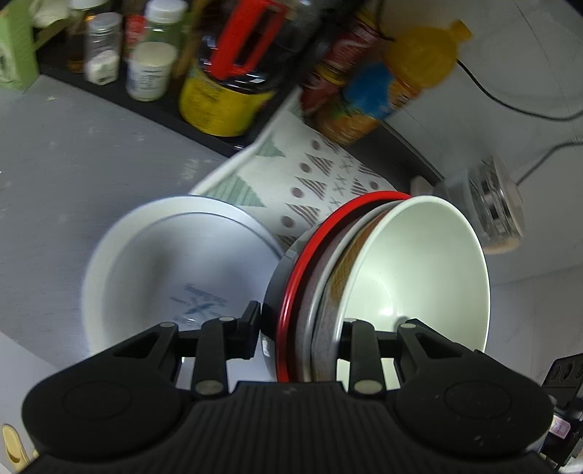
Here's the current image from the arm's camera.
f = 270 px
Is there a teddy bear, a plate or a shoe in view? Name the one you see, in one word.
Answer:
Plate
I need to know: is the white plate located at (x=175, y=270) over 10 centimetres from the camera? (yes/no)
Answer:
Yes
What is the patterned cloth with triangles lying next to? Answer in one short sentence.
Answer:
The patterned cloth is next to the white plate.
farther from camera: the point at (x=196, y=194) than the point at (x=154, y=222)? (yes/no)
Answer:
Yes
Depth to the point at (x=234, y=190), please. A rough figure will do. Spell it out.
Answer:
Thirty-one centimetres
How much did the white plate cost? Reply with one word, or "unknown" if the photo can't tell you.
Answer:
Unknown
